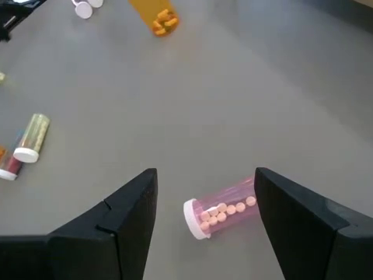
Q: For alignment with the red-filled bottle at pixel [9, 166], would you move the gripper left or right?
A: Left.
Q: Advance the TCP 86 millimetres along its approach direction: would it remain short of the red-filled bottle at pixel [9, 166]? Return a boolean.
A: True
